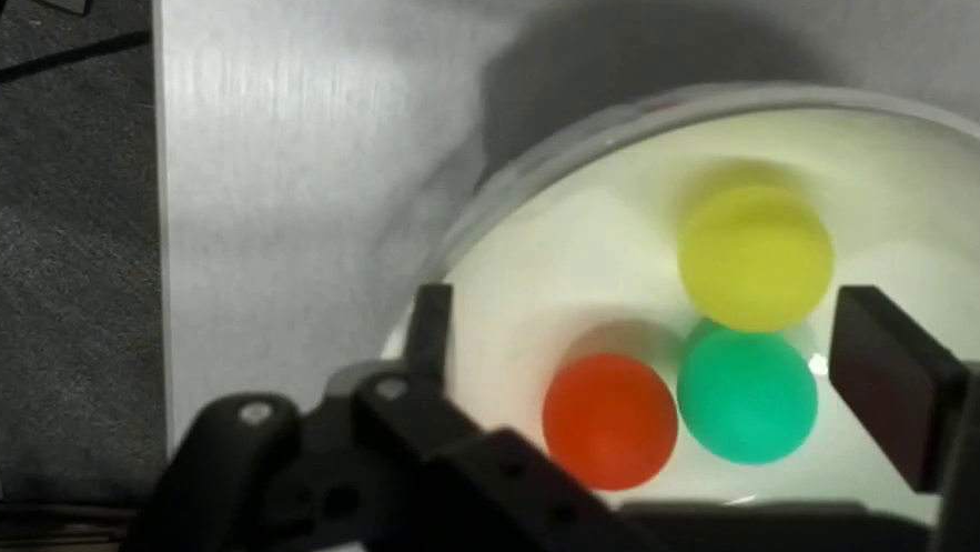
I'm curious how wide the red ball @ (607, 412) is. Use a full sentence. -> A gripper closing on the red ball @ (607, 412) needs an opening of about 37 millimetres.
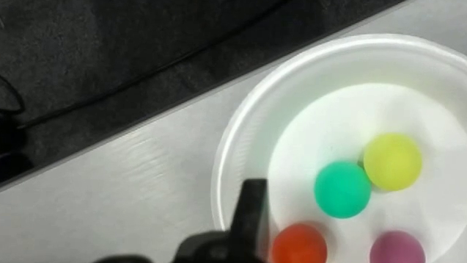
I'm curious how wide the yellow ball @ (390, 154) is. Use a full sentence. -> A gripper closing on the yellow ball @ (390, 154) needs an opening of about 39 millimetres.
